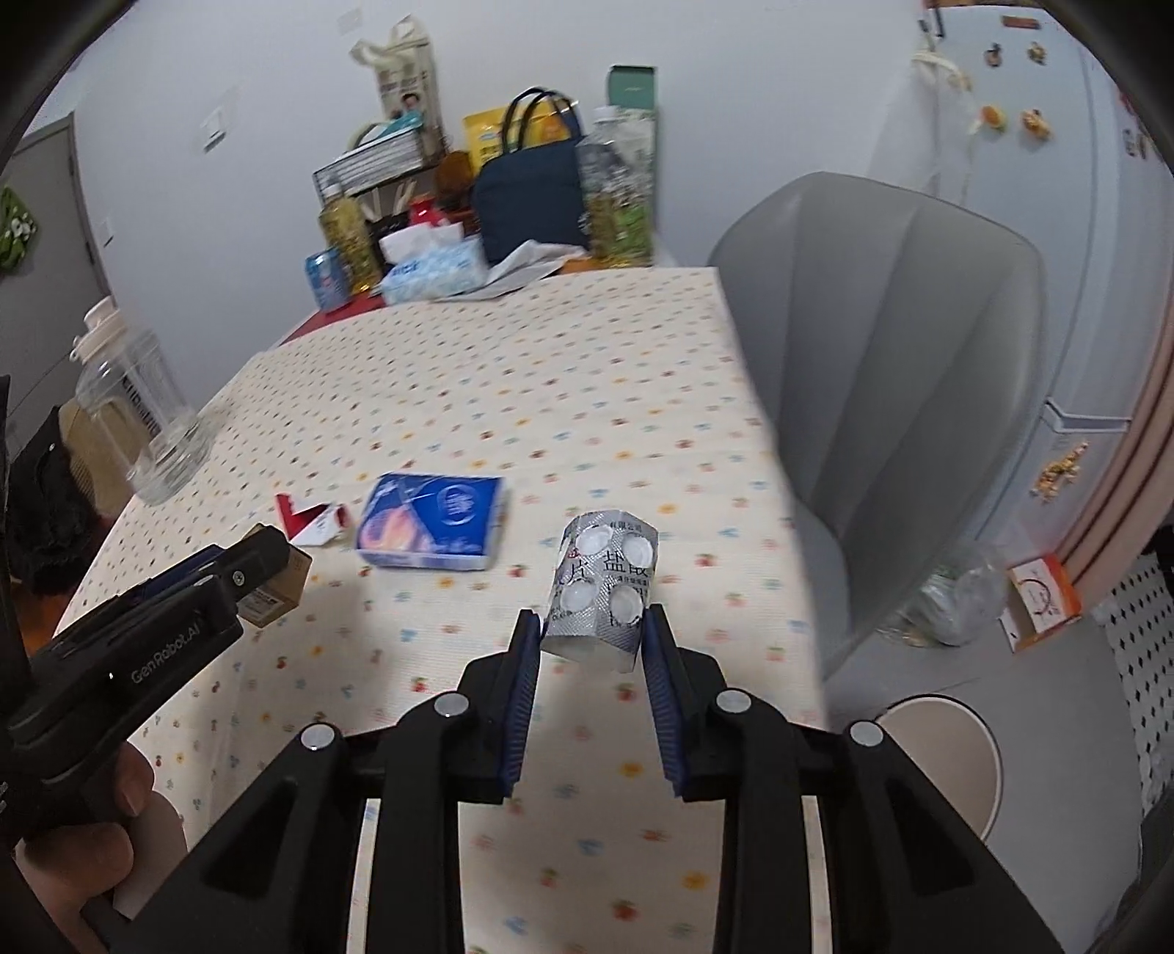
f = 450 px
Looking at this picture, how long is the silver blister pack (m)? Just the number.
0.045

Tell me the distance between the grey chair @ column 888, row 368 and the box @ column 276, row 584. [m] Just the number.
0.587

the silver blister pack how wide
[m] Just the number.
0.028

